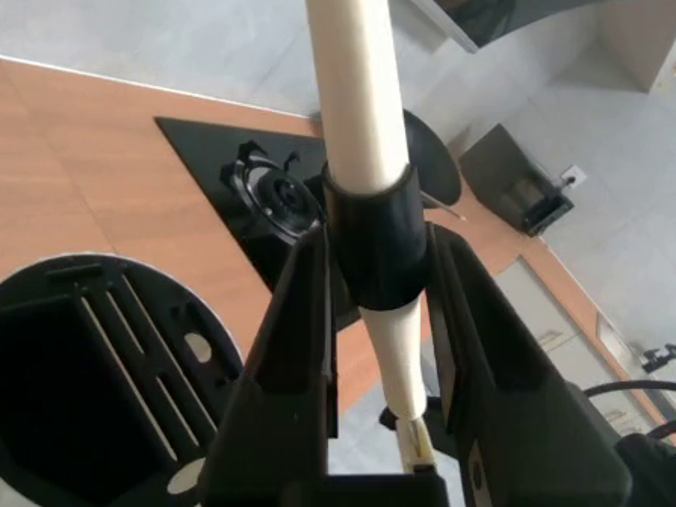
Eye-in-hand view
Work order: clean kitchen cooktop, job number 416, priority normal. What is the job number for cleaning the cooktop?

The job number is 416.

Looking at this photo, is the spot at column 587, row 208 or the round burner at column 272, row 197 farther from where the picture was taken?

the spot at column 587, row 208

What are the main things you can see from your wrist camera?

I can see a pale rod with a black band, a black cooktop with a burner, a dark pan, an orange-brown counter, pale cabinets and a black slotted object.

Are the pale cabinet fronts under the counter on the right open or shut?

The cabinet fronts that I can see are shut.

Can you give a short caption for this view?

Tilted gripper view of a kitchen counter

